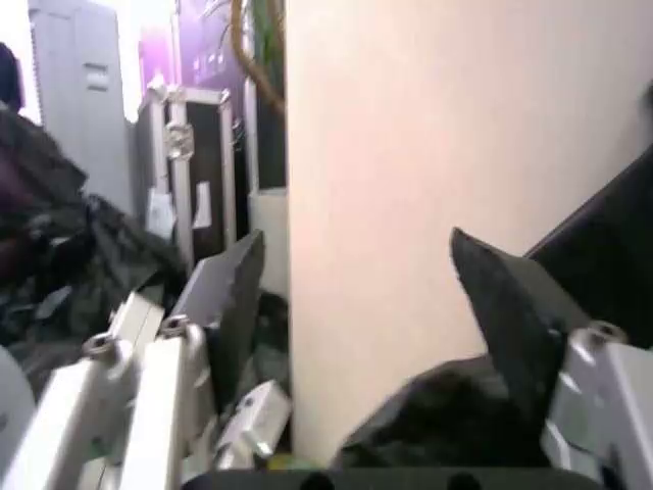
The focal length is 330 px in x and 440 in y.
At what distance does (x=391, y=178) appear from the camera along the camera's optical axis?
51.6cm

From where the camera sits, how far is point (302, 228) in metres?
0.689

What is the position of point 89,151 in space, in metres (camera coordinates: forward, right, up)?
(1.343, -0.946, 0.295)

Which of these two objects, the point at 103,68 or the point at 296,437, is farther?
the point at 103,68

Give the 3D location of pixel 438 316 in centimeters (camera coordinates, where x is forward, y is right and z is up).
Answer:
(47.0, 16.7, -7.4)

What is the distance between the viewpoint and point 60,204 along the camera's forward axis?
869mm

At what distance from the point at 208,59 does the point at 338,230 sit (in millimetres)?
1267

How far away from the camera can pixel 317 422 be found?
0.690 meters

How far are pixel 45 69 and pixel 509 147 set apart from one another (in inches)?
61.32

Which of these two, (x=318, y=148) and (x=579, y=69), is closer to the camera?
(x=579, y=69)

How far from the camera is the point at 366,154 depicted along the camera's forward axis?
550mm

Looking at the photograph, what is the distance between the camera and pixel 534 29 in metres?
0.361

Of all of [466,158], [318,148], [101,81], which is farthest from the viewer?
[101,81]

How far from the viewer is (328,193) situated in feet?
2.053

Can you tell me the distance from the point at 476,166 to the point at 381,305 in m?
0.220

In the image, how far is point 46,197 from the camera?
847 mm

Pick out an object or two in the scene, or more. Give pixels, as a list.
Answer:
- bag (439, 408)

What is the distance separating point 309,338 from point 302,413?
0.138m
